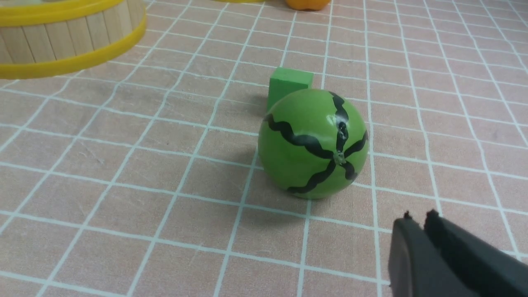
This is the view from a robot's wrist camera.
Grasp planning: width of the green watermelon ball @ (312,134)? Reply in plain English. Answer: The real width of the green watermelon ball @ (312,134) is roughly 2.9in.
